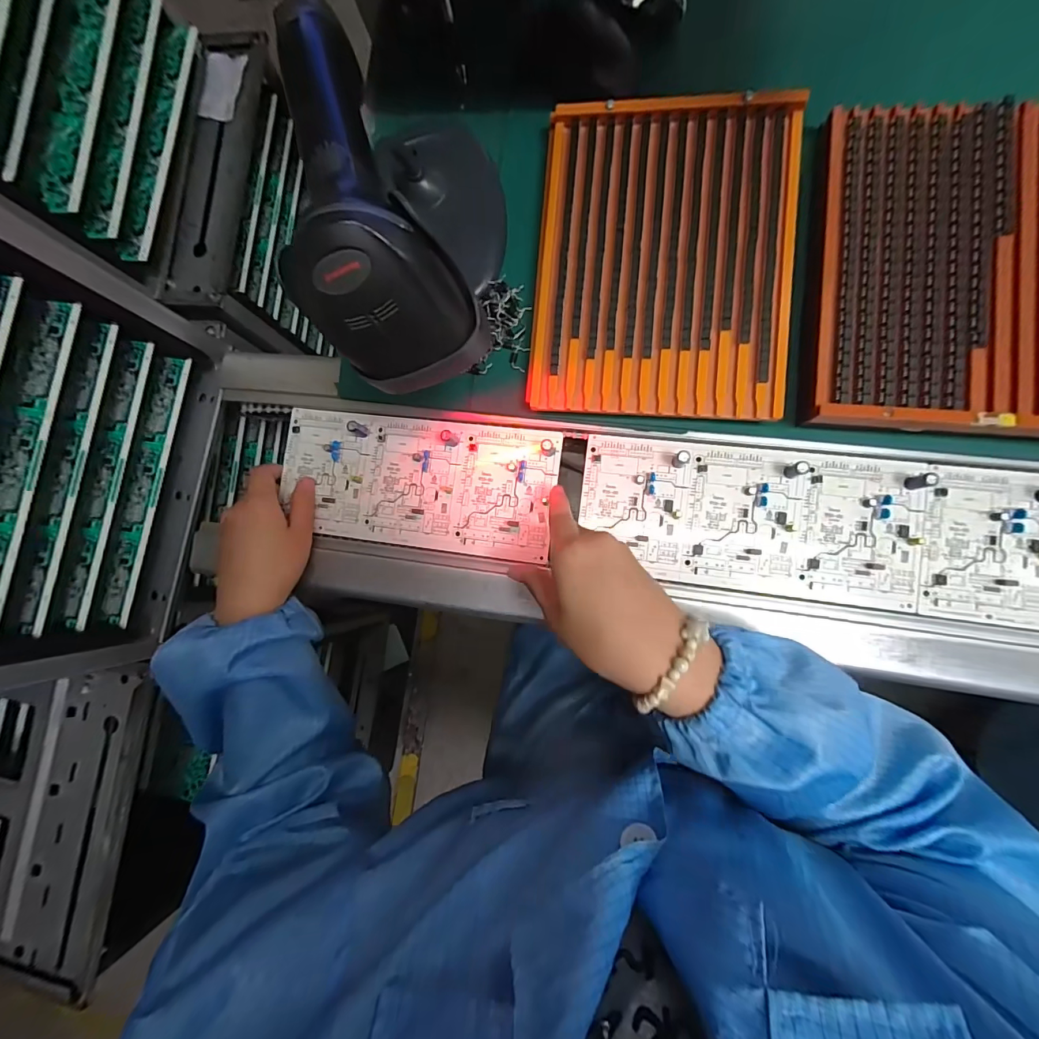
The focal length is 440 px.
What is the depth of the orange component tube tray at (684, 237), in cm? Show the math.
Endpoints: (665, 97), (665, 418)
Physical size ≈ 24.9 cm
Size in the image = 418 − 97 = 321 px
Distance = focal length × physical size / size in the image = 440 × 24.9 / 321 = 34.1 cm
